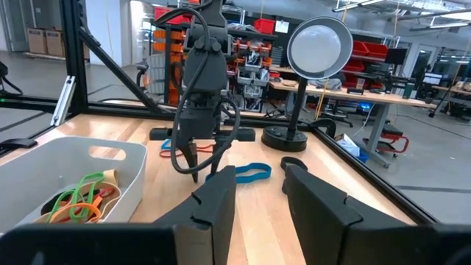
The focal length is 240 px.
fingertips to the desk lamp under 0.3 m? (yes/no)
no

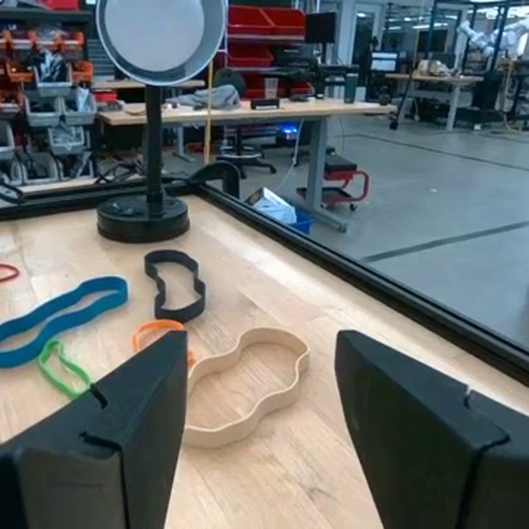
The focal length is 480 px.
fingertips to the desk lamp located at column 160, row 34 under 0.5 m? (yes/no)
yes

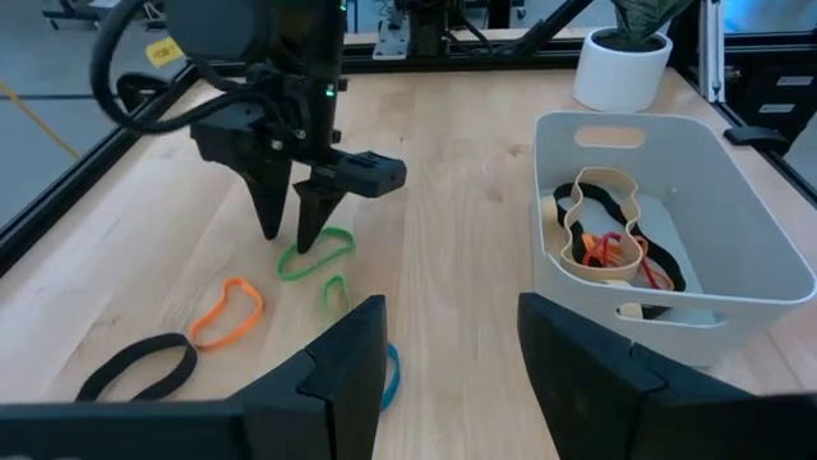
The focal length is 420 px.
fingertips to the pale translucent plastic bin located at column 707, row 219 under 0.7 m? (yes/no)
yes

